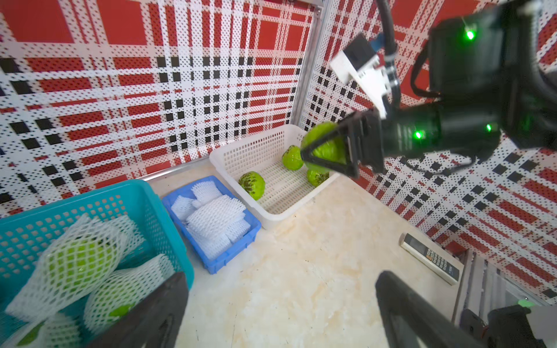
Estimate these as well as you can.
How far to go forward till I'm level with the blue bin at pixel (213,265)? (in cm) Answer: Approximately 18.2 centimetres
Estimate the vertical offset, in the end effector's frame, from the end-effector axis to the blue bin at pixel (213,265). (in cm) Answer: Down: 21.3 centimetres
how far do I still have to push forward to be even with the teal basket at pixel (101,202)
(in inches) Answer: Approximately 9.6 inches
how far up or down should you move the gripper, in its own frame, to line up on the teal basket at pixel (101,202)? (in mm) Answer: Down: 127 millimetres
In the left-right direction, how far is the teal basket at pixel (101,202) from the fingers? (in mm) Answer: Left: 340 millimetres
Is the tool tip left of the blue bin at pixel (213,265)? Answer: No
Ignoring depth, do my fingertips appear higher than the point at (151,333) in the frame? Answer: Yes
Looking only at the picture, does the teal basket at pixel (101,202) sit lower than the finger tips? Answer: No
